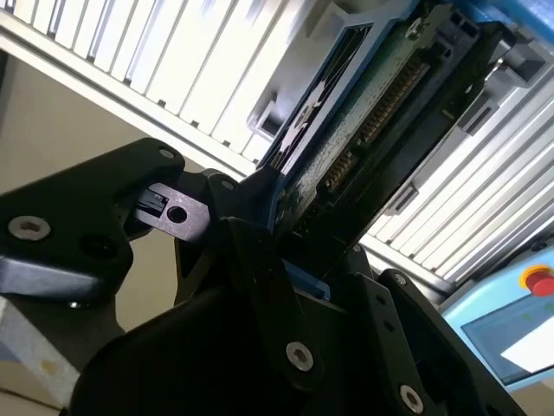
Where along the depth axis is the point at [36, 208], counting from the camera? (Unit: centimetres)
7.0 centimetres
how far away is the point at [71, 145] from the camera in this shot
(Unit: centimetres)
132.1 centimetres
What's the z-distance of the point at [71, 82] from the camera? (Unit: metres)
0.367 metres
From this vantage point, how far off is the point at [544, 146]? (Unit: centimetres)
37.0 centimetres
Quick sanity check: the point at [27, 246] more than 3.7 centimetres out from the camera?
yes
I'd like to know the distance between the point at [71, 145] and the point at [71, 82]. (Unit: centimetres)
111.7 centimetres
